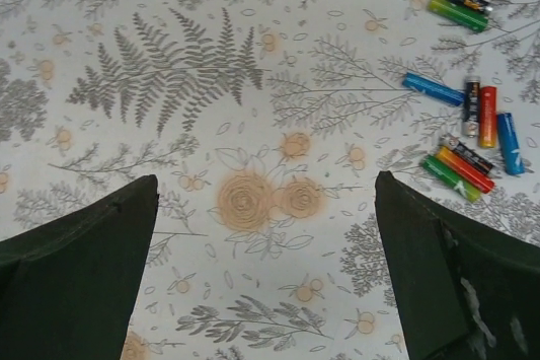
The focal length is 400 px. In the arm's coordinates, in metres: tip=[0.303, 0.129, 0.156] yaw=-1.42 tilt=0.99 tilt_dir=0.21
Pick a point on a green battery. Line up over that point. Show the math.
Green battery: at (462, 15)
Going straight down, the gripper lands at: (288, 183)
Error right in the picture: about 0.126 m
Error up in the picture: about 0.119 m
Picture right, in the arm's axes = (cos(yaw), sin(yaw)) = (cos(-1.42), sin(-1.42)) = (0.150, -0.989)
Picture up, in the arm's axes = (-sin(yaw), cos(yaw)) = (0.989, 0.150)
Move = error right * picture right + error up * picture up = 0.126 * (0.150, -0.989) + 0.119 * (0.989, 0.150) = (0.137, -0.107) m
Goal = tip + move = (0.303, 0.129) + (0.137, -0.107) = (0.440, 0.022) m
Distance to move = sqrt(0.137^2 + (-0.107)^2) = 0.174 m
Lined up before moving (within 0.02 m)? 0.174 >= 0.02, so no
